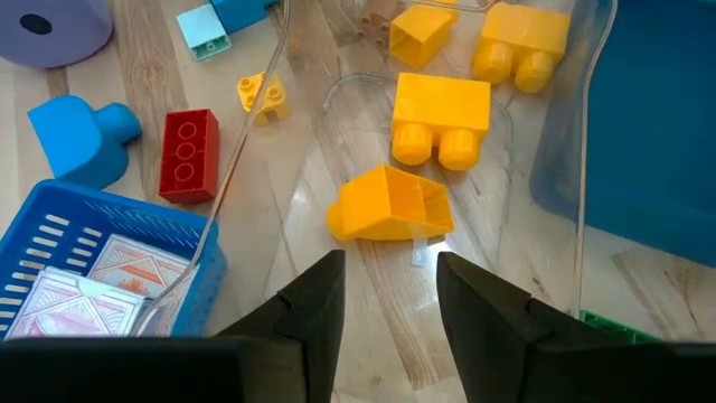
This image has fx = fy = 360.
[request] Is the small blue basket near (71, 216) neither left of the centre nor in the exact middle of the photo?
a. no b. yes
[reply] a. no
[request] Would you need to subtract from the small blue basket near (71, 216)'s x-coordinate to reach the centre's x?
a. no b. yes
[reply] a. no
